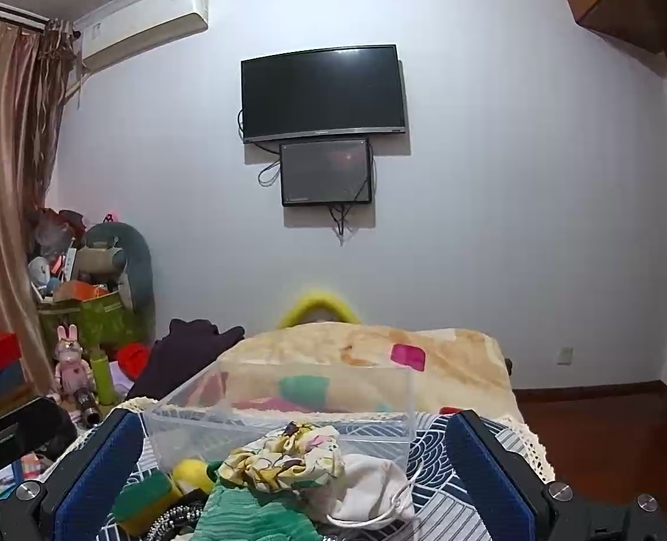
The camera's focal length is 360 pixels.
**Question:** What's the straight distance from the point at <418, 196> over to the point at <293, 195>?
A. 0.96 m
B. 0.54 m
**Answer:** B

**Question:** For the log: distance between the point at <94, 50> and the point at <345, 95>?
A. 0.91 m
B. 1.53 m
**Answer:** B

**Question:** In this picture, how far from the camera is the point at <418, 196>?
A. 0.76 m
B. 1.56 m
**Answer:** B

**Question:** How far from the point at <399, 479> is the point at <463, 131>?
A. 2.89 m
B. 1.56 m
**Answer:** B

